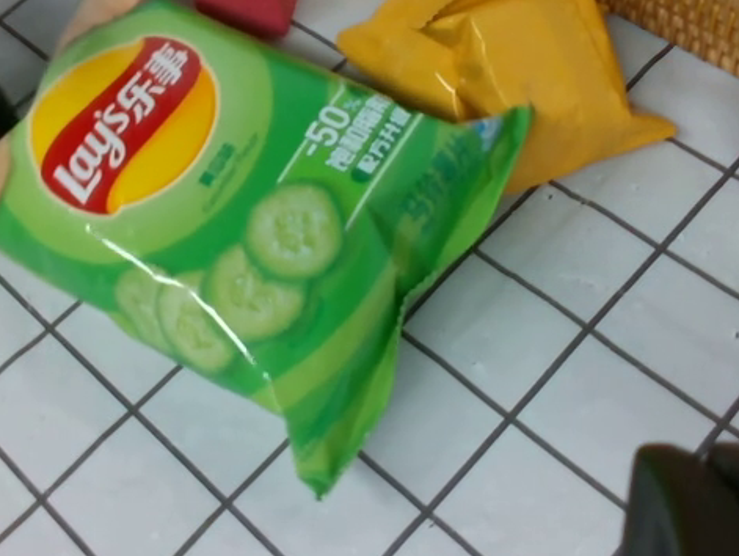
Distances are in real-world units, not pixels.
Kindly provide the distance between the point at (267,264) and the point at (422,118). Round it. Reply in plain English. Close to 0.07 m.
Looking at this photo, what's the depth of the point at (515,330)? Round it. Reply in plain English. The point at (515,330) sits about 0.32 m away.
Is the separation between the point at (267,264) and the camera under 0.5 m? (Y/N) Y
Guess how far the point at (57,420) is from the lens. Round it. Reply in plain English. Approximately 0.32 m.
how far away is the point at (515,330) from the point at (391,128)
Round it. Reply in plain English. Close to 0.08 m.
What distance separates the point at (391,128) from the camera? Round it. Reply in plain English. About 0.30 m.
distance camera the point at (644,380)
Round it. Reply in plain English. The camera is 0.31 m from the point at (644,380).
